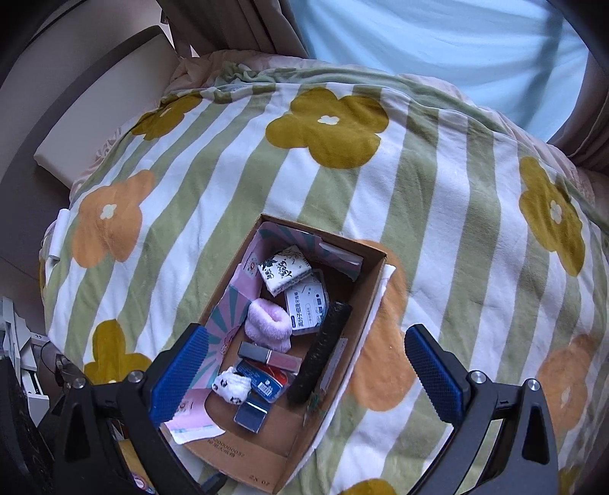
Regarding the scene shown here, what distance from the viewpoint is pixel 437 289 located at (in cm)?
31.3

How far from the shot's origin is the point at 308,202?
37.0 centimetres

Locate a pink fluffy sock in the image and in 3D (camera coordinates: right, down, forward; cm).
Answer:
(267, 324), at (-4.7, 8.2, 27.9)

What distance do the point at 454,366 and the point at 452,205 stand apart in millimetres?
338

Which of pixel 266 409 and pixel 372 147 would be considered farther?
pixel 372 147

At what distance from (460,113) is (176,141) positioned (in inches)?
27.47

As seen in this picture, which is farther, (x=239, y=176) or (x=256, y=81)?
(x=256, y=81)

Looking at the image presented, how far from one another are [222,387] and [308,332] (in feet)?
0.436

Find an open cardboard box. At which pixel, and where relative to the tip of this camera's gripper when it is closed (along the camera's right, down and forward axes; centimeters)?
[365,289], offset (7.0, 0.0, 13.2)

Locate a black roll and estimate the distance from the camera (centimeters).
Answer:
(322, 362), 25.8 centimeters

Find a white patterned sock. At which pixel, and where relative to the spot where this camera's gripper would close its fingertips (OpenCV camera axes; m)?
[232,387], offset (-0.088, 0.120, 0.113)

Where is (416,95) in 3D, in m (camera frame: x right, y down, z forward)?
(0.263, -0.382, 0.402)

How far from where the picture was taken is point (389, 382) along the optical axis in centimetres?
27.4

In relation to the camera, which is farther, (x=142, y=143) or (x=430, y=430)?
(x=142, y=143)

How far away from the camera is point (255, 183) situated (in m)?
0.395

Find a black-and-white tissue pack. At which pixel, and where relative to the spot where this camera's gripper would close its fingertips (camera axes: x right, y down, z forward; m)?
(284, 269), offset (-0.026, -0.022, 0.169)

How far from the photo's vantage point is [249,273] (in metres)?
0.294

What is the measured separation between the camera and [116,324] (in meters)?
0.333

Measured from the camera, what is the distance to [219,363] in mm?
290

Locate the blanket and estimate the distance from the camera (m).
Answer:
(457, 229), 0.320 m

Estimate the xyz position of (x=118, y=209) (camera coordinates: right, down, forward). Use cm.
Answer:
(-41.2, -10.7, 38.7)

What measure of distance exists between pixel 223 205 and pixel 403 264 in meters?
0.319

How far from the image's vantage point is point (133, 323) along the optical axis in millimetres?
336
